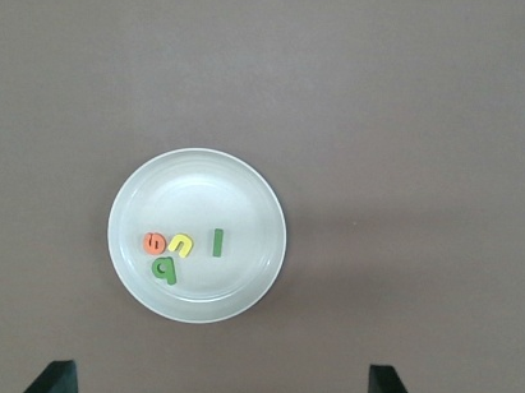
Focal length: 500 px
- Guess how far the beige plate at <198, 236> is from the lens.
Options: 0.57 meters | 0.26 meters | 1.24 meters
- 0.57 meters
- Can the hand, opened 0.1 meters, get around the beige plate at <198, 236>?
Options: No | Yes
- No
